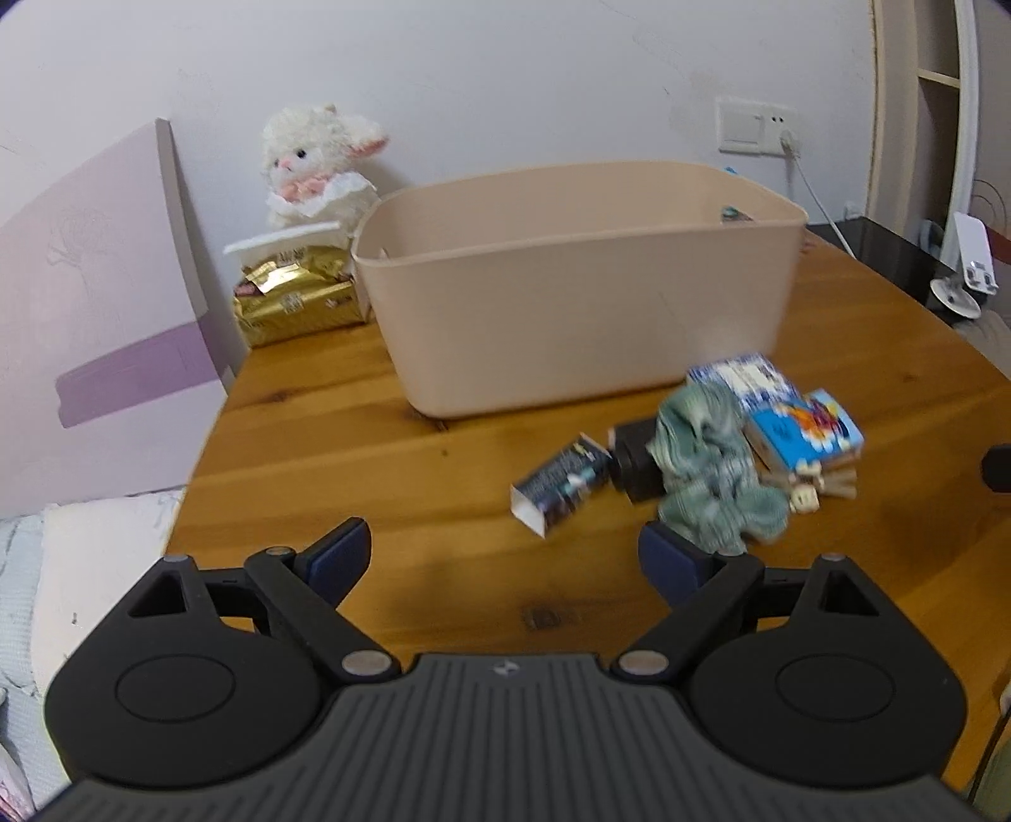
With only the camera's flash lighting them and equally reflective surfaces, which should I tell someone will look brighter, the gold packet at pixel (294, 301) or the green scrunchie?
The green scrunchie
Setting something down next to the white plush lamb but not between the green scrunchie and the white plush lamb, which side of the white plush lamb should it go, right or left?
Left
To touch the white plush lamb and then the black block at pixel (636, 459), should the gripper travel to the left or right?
Right
